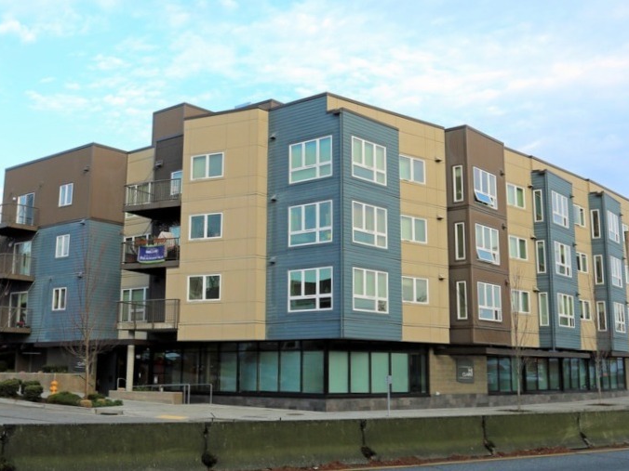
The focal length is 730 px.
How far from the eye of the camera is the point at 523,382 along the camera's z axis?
37400 mm

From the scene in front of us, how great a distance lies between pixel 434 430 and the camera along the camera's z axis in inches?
583

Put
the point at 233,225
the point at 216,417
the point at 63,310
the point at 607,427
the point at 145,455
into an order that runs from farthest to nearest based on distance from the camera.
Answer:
the point at 63,310 → the point at 233,225 → the point at 216,417 → the point at 607,427 → the point at 145,455

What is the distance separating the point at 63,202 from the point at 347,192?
1683cm

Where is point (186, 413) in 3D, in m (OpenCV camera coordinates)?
(-4.39, 6.13, 24.89)

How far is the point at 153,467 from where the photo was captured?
37.5 ft

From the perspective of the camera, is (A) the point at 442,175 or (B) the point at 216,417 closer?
(B) the point at 216,417

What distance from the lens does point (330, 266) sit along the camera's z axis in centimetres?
2831

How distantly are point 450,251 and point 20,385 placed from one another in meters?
19.3

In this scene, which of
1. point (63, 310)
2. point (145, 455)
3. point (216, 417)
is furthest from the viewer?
point (63, 310)

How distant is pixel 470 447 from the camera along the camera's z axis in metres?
15.2

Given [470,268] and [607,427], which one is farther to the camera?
[470,268]

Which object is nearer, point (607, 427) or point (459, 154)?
point (607, 427)

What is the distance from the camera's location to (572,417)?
17.2 m

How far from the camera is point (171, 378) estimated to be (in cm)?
3262

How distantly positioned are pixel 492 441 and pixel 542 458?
104 cm

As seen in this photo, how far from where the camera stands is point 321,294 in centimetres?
2840

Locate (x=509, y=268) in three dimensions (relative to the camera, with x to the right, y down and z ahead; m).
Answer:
(9.67, 1.66, 36.20)

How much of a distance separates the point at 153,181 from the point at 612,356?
94.6 feet

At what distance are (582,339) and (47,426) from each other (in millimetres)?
35459

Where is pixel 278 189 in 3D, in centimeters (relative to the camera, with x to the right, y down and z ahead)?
(-150, -195, 3047)

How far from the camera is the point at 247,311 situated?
96.6 ft

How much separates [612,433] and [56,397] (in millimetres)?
19095
